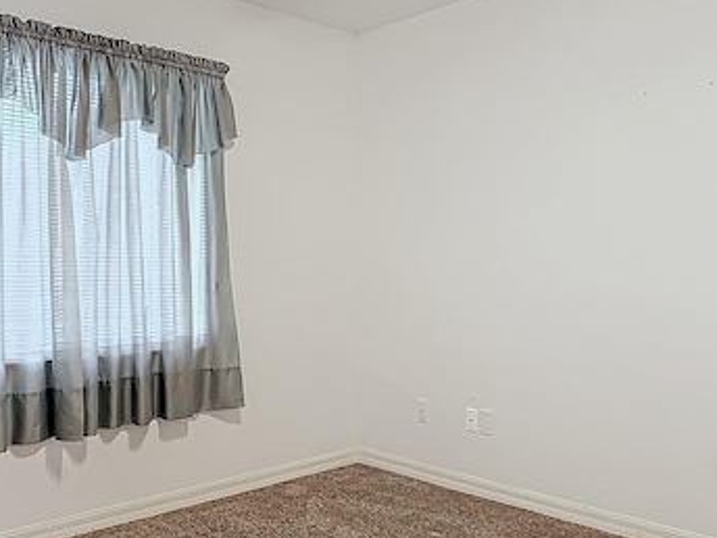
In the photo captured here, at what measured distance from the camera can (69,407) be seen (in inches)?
120

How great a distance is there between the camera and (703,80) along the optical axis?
2.91 metres

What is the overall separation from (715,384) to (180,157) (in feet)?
7.85

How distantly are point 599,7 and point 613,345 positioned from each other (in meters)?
1.42

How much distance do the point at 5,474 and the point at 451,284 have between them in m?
2.14

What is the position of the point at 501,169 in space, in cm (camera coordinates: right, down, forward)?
(67, -47, 363)

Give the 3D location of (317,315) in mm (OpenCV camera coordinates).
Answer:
(-216, 250, 4138)

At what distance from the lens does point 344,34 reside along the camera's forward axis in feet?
14.1

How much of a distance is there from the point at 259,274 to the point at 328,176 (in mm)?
700

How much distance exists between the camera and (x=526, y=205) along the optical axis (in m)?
3.53

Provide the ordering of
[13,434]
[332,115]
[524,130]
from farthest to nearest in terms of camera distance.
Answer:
[332,115]
[524,130]
[13,434]

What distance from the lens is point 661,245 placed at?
304 cm

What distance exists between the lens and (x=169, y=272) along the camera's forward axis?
11.3 feet

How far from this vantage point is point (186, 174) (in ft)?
11.4

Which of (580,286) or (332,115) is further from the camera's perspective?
(332,115)

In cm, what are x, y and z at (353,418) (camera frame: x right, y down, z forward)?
(-3, 82, 429)

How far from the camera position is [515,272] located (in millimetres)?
3565

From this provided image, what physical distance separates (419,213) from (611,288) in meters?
1.15

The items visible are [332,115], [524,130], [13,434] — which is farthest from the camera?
[332,115]

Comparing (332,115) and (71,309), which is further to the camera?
(332,115)

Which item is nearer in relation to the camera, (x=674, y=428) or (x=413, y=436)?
(x=674, y=428)

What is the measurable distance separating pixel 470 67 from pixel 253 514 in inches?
91.2

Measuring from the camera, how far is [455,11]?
12.5ft
